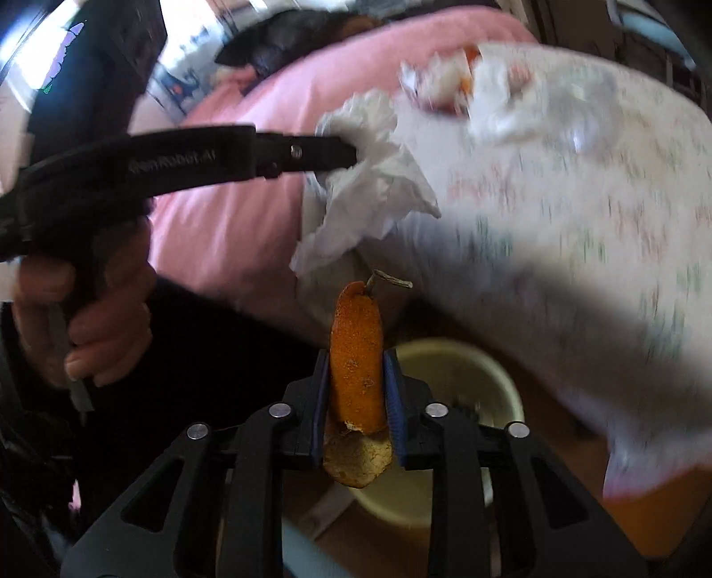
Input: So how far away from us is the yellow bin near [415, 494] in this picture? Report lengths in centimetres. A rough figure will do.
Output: 27 cm
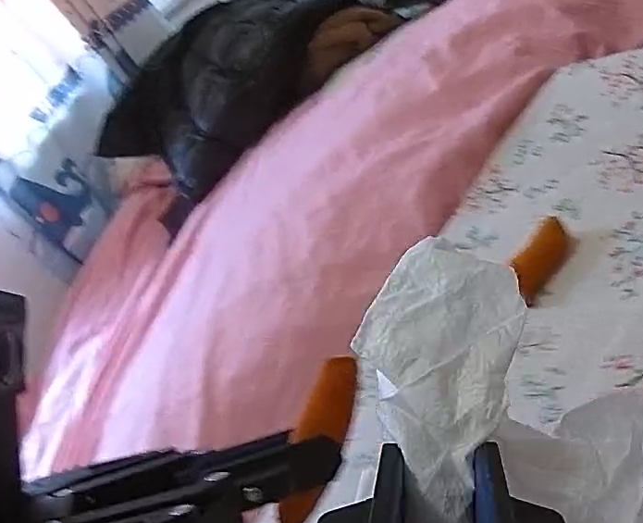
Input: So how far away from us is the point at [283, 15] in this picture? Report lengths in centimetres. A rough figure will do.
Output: 97 cm
